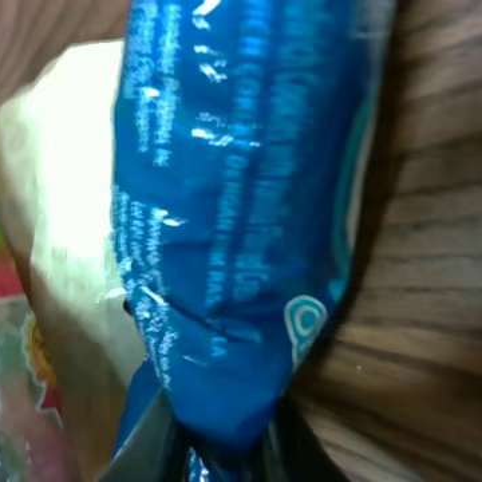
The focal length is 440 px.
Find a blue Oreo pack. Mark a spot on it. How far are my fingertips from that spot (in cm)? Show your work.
Where the fingertips would meet: at (222, 398), depth ≈ 9.5 cm
Blue Oreo pack: at (247, 94), depth ≈ 6.0 cm
Forward = object depth - fingertip depth = 6.0 - 9.5 = -3.5 cm
Right of the fingertips ≈ 0.3 cm
Down from the fingertips ≈ -5.5 cm
Distance = √(forward² + right² + down²) = √((-3.5)² + 0.3² + (-5.5)²) = 6.5 cm
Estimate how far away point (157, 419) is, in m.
0.07
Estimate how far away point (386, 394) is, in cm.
8.9
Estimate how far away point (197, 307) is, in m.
0.07
